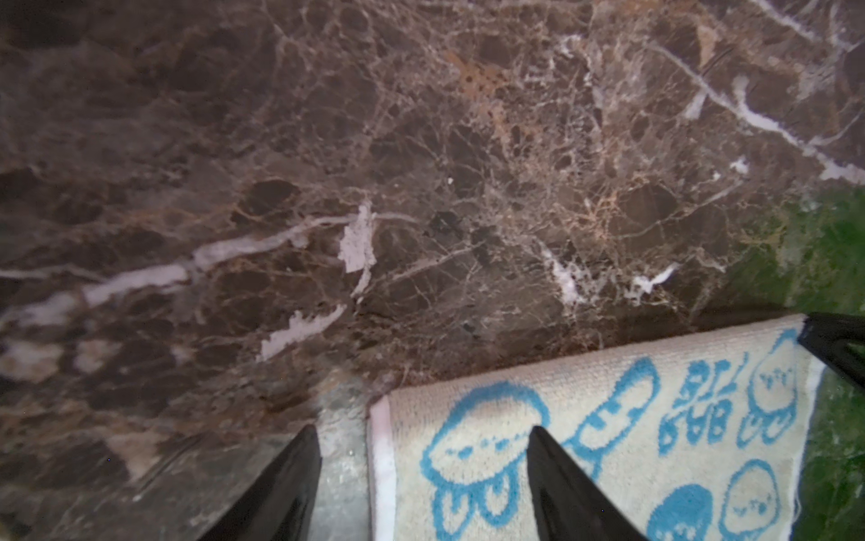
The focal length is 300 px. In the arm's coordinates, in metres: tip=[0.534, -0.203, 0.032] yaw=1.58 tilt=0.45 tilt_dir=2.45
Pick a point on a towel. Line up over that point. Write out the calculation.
Towel: at (677, 418)
Spot straight below the gripper: (410, 427)
Error right in the image ≈ 0.132 m
Error up in the image ≈ -0.022 m, after correcting for the viewing angle (in raw pixels, the point is above the landing spot)
Image right, in the arm's axes = (cos(yaw), sin(yaw)) = (cos(1.58), sin(1.58)) = (-0.009, 1.000)
Image up, in the arm's axes = (-sin(yaw), cos(yaw)) = (-1.000, -0.009)
Move = error right × image right + error up × image up = 0.132 × (-0.009, 1.000) + (-0.022) × (-1.000, -0.009) = (0.021, 0.132) m
New position = tip + move = (0.534, -0.203) + (0.021, 0.132) = (0.555, -0.071) m
Length of the move = √(0.021² + 0.132²) = 0.134 m
Lined up already (within 0.02 m)? 0.134 ≥ 0.02, so no
